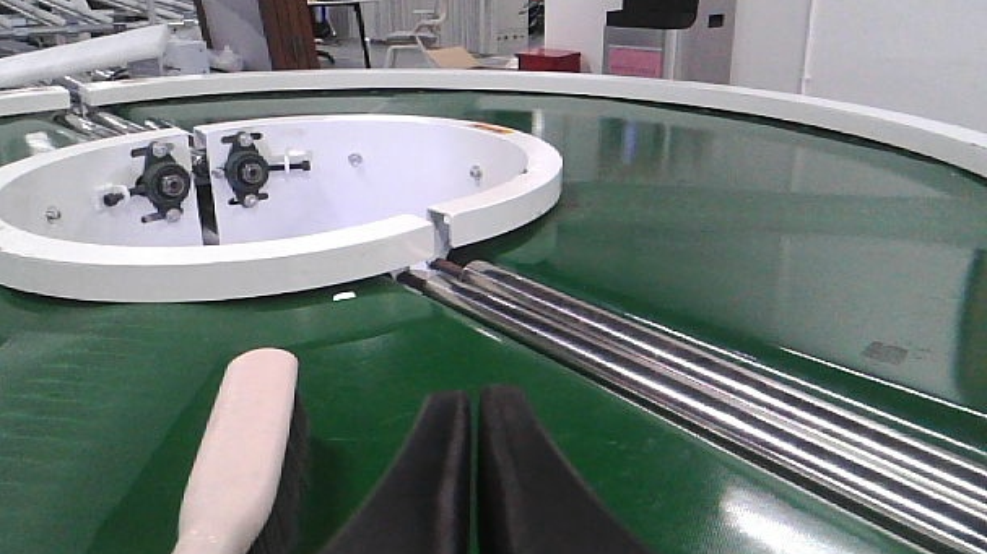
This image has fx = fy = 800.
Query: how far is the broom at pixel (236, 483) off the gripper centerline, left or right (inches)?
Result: left by 3.6
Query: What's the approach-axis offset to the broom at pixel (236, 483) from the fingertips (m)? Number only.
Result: 0.163
